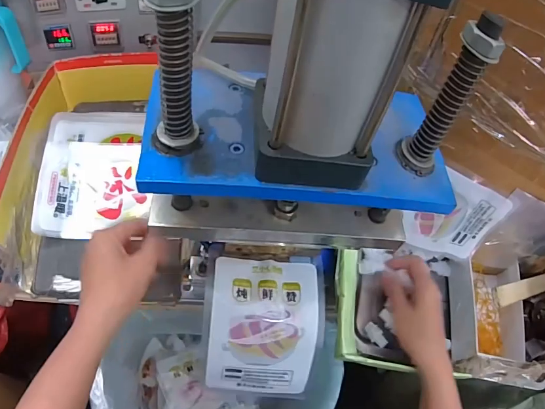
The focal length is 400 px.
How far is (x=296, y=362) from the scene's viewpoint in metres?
0.409

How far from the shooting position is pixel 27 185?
0.449 metres

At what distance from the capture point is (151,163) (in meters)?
0.259

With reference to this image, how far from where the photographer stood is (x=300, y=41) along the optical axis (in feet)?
0.613

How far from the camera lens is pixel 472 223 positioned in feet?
1.451

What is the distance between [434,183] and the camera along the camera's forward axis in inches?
11.60

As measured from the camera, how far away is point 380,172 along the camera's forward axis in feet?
0.963

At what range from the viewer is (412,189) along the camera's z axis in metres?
0.289

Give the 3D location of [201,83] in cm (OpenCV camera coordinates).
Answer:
(-5.3, -9.8, 31.0)

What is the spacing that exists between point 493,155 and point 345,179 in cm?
21.2

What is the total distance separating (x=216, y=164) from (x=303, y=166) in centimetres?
5.9

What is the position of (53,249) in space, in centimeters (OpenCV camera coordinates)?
(-25.5, 4.9, 42.1)

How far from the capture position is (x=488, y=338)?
0.476 m

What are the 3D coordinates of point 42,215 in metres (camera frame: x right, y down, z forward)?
(-0.269, 0.008, 0.418)
